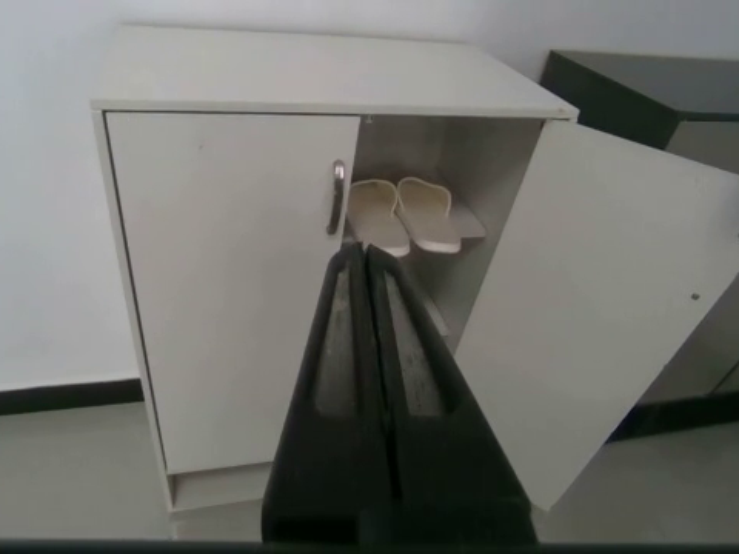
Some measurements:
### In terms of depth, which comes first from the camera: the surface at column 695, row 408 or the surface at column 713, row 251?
the surface at column 713, row 251

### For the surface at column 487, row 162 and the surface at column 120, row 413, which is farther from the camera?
the surface at column 120, row 413

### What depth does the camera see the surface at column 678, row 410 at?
approximately 50.7 in

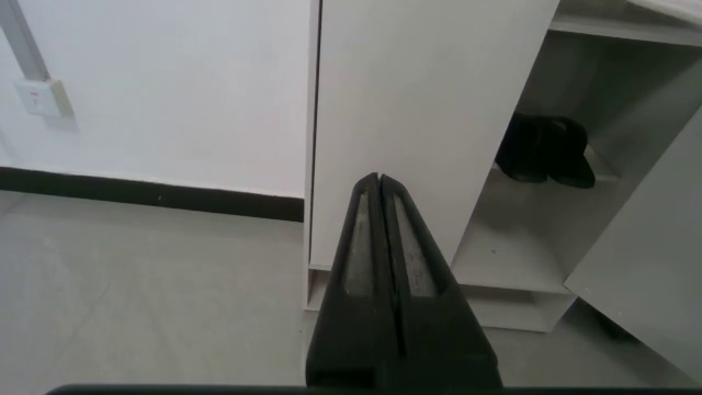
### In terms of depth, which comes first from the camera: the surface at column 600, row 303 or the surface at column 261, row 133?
the surface at column 600, row 303

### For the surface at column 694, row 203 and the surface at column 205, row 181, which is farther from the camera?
the surface at column 205, row 181

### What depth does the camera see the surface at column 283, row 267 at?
approximately 31.3 in

